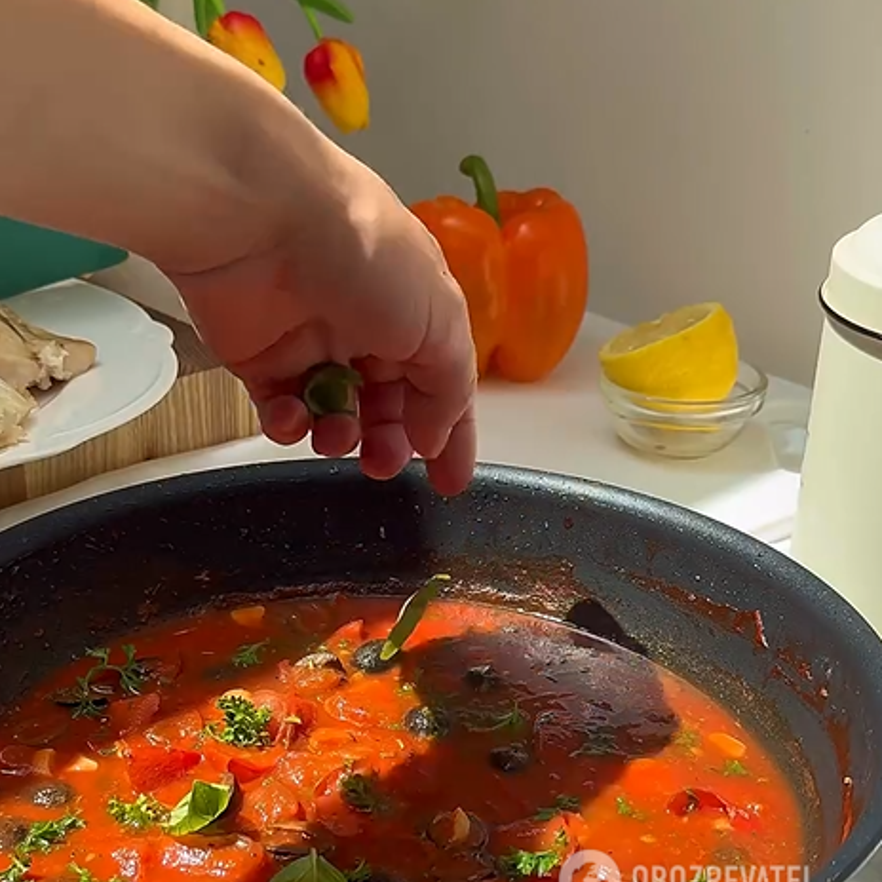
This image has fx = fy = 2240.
- approx. length of the glass bowl seen at 685,417: 0.064 meters.
- the lemon half seen at 677,356 length estimate: 0.060 meters.
- the orange bell pepper seen at 514,272 end-to-end length: 0.107 meters.
- camera range to the orange bell pepper seen at 514,272: 1.047 meters.
